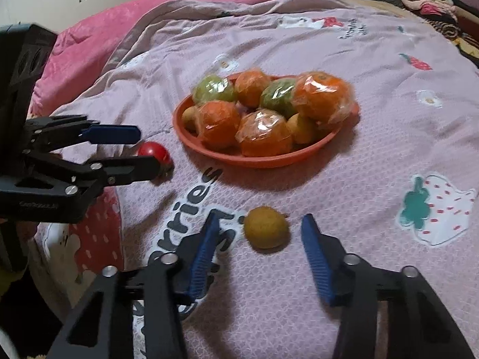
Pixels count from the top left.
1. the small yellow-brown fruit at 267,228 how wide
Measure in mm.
The small yellow-brown fruit at 267,228: about 26 millimetres.
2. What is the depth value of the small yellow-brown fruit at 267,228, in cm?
The depth is 11.1 centimetres.
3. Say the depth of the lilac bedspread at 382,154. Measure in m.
Roughly 0.136 metres from the viewpoint.
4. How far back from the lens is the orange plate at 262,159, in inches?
About 4.9 inches from the camera.
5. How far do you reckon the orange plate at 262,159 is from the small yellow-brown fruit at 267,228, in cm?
~4.0 centimetres
